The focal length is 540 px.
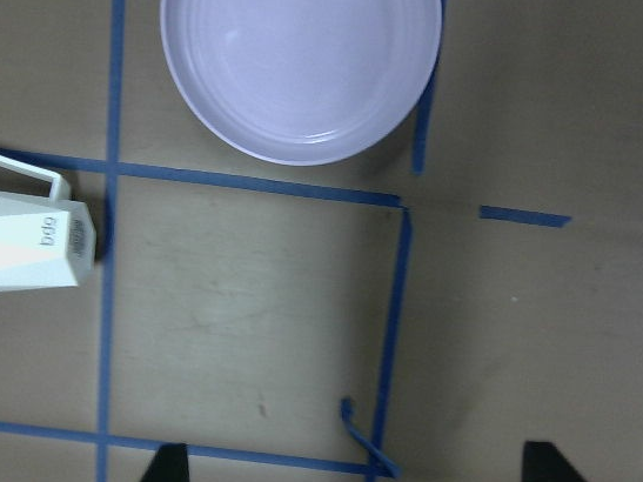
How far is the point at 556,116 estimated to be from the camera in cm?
42.6

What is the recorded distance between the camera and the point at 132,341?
0.462 metres

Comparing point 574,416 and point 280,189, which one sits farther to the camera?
point 574,416

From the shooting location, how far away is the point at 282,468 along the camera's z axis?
0.484 m

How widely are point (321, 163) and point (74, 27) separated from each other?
0.705ft

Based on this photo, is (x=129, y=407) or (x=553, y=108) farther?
(x=129, y=407)

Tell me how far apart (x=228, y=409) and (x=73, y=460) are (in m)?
0.151

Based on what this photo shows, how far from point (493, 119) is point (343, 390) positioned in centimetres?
25.6

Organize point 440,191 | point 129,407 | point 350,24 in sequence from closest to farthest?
point 350,24
point 440,191
point 129,407

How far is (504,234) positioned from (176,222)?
0.267 metres

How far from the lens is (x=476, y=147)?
1.412 ft

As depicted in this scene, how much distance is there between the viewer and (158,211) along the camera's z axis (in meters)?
0.441

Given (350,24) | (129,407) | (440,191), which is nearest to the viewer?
(350,24)

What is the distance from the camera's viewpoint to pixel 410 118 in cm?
42.6

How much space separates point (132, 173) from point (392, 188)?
208mm

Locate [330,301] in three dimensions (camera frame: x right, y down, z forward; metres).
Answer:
(0.008, 0.051, 0.455)

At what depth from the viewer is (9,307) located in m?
0.457

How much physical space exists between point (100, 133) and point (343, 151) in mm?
193

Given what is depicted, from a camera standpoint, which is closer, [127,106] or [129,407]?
[127,106]

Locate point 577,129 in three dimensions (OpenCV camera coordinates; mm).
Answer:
(200, -87, 428)

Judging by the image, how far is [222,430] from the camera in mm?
477

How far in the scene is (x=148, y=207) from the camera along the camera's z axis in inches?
17.34

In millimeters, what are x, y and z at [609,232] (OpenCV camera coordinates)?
(234, -7, 443)
